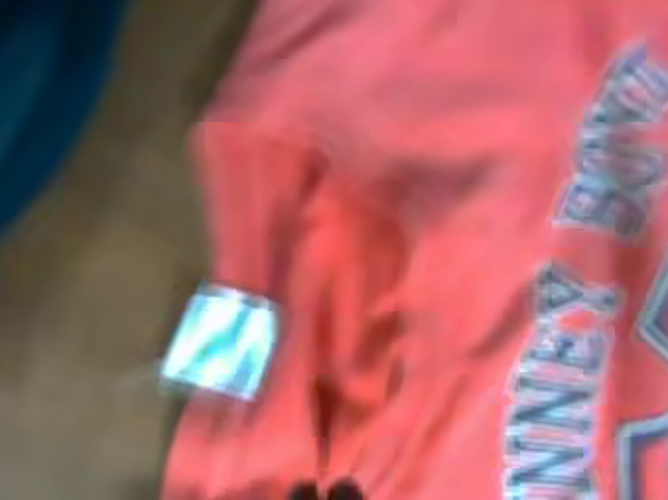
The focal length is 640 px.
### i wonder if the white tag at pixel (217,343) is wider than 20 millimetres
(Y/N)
Y

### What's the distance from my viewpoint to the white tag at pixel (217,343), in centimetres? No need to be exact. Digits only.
23

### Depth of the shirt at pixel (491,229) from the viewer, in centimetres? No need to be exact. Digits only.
26

